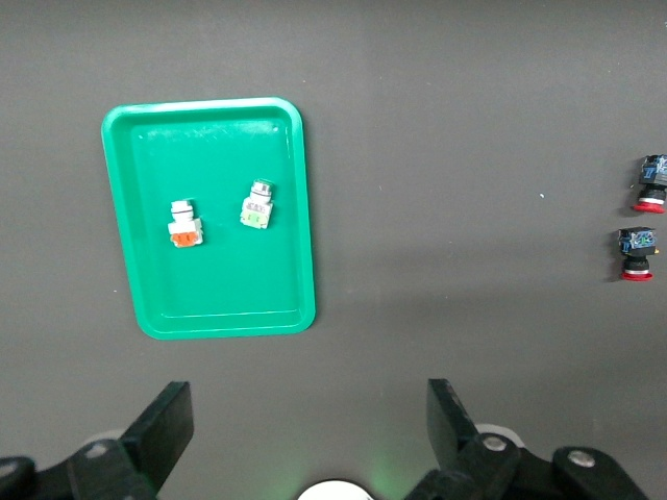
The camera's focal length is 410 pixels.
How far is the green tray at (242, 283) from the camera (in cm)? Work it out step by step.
Actual span ≈ 32.9 cm
Edges: (200, 102), (216, 337)
Span in pixels = √((216 − 200)² + (337 − 102)²) = 236 px
Depth = focal length × actual span / span in pixels = 410 × 32.9 / 236 = 57.2 cm
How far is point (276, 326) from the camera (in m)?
0.60
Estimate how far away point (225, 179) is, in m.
0.56
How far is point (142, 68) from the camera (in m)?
0.53
